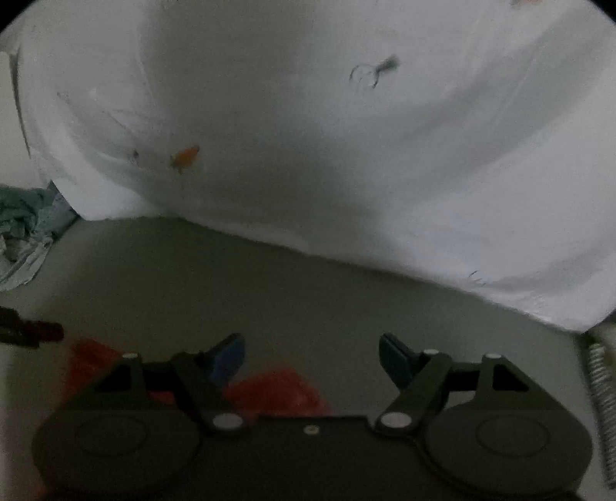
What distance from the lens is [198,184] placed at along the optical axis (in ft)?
1.17

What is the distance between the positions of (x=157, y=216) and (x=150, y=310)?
7.52 inches

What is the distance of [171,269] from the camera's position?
15.04 inches

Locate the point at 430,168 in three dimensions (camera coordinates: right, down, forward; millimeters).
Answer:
(113, -93, 256)

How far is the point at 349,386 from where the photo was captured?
0.28 m

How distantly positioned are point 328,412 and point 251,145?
290mm

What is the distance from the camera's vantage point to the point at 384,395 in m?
0.27

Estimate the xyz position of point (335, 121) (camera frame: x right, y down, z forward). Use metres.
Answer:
(0.019, -0.137, 0.254)

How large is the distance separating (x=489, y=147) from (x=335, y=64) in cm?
16.3

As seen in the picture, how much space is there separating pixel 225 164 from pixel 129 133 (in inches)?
6.94

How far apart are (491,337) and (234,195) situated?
0.39 metres

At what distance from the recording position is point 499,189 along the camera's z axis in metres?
0.24

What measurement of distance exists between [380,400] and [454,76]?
12.53 inches

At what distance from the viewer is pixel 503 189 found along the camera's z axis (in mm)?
239

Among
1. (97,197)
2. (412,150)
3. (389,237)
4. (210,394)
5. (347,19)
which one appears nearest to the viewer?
(210,394)

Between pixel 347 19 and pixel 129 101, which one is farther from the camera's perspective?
pixel 129 101

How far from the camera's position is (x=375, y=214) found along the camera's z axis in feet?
1.03

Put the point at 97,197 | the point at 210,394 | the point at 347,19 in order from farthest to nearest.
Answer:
1. the point at 97,197
2. the point at 347,19
3. the point at 210,394

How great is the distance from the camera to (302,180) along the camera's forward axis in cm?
31.1

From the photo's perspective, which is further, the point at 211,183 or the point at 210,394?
the point at 211,183

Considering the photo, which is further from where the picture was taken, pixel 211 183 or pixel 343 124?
pixel 211 183

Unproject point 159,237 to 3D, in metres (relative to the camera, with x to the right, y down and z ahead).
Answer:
(-0.265, -0.043, 0.433)

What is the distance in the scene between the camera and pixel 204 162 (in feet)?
1.08
